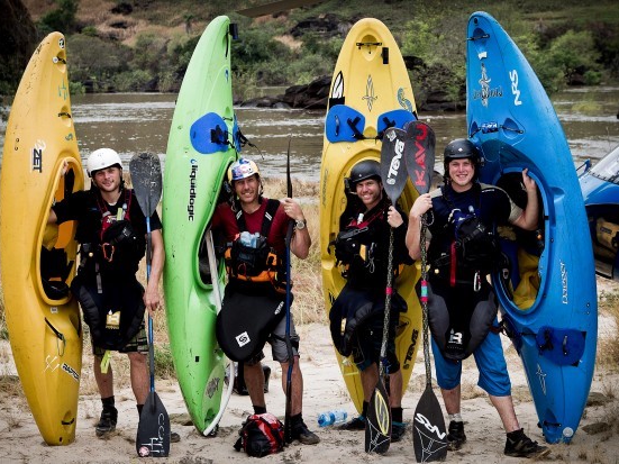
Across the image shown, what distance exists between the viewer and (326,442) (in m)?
5.23

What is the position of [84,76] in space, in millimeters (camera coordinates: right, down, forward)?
(-15142, -10448, 60678)

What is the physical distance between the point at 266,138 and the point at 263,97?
745 inches

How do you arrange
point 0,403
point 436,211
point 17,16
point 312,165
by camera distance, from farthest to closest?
point 312,165 > point 17,16 > point 0,403 > point 436,211

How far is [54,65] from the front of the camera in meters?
5.67

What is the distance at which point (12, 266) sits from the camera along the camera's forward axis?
5237 mm

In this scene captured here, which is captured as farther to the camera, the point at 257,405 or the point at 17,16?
the point at 17,16

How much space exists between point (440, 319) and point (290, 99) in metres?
41.4

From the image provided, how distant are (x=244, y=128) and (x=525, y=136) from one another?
95.6ft

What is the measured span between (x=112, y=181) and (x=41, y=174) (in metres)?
0.50

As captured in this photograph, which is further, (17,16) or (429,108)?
(429,108)

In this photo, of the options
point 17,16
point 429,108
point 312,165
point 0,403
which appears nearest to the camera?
point 0,403

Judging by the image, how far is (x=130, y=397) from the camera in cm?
642

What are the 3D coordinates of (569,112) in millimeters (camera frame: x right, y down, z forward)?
(10149, -4657, 35225)

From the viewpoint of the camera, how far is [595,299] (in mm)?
5001

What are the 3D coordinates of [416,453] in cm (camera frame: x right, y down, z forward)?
(57, 118, 482)

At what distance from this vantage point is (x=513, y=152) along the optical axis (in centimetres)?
531

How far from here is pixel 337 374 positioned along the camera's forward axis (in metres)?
6.98

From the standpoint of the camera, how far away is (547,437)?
5040mm

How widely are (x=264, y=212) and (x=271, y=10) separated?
1.31 m

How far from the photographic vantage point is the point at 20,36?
19.0m

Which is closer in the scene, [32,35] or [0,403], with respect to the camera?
[0,403]

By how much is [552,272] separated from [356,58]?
2057 mm
